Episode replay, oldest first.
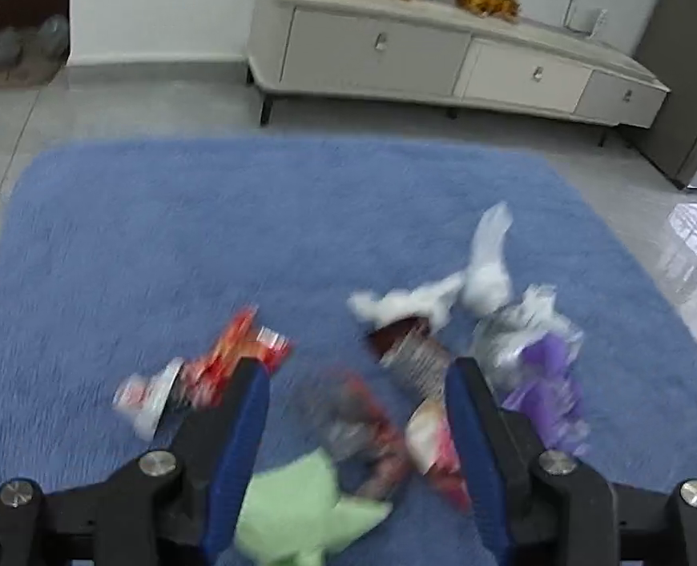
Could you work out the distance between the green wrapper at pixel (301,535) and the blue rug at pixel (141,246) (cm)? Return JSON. {"value_cm": 23.4}
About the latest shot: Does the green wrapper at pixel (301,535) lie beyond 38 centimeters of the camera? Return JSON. {"value": false}
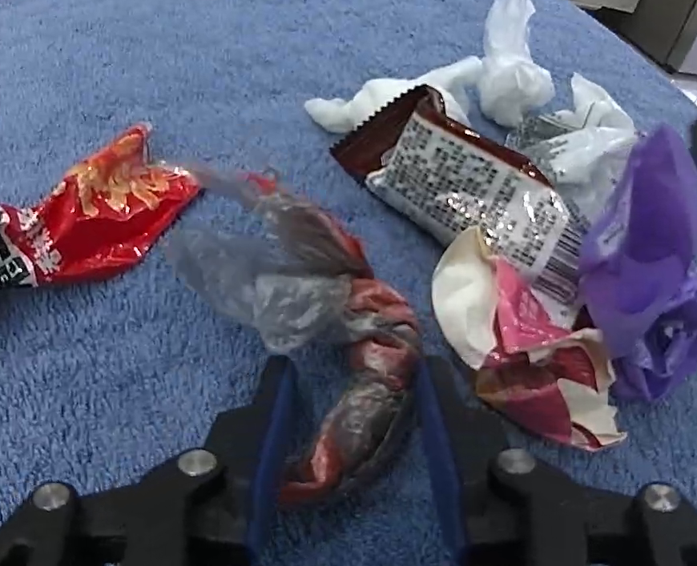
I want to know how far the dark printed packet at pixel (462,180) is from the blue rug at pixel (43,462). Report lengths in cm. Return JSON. {"value_cm": 15.2}
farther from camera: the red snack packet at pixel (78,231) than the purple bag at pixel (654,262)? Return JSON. {"value": true}
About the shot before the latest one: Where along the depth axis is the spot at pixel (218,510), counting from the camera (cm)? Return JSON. {"value_cm": 7.8}
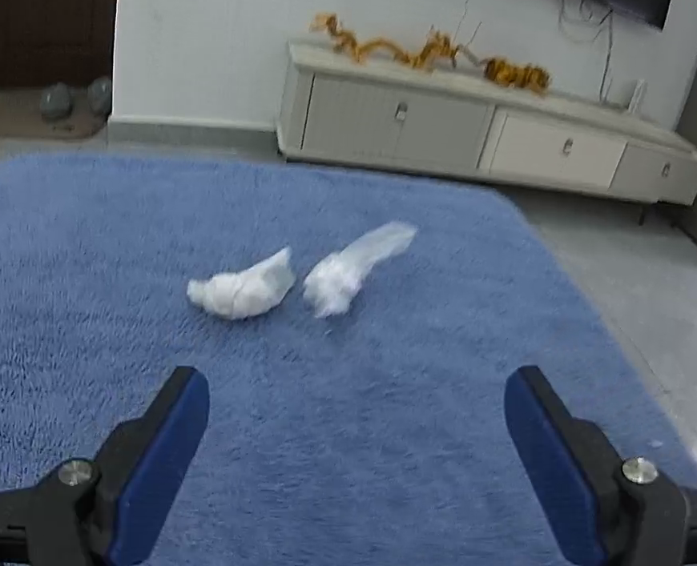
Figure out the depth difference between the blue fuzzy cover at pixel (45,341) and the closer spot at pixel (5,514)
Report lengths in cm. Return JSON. {"value_cm": 20.2}
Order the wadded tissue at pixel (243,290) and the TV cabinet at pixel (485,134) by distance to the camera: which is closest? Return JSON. {"value": "wadded tissue"}
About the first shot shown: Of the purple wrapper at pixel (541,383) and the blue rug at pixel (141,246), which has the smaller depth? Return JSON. {"value": "purple wrapper"}
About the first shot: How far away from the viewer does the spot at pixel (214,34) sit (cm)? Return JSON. {"value_cm": 140.7}
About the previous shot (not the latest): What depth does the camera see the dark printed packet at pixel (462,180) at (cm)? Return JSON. {"value_cm": 15.4}
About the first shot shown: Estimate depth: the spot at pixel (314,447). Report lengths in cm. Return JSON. {"value_cm": 26.7}
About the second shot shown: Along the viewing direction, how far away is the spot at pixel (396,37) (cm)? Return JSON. {"value_cm": 27.2}
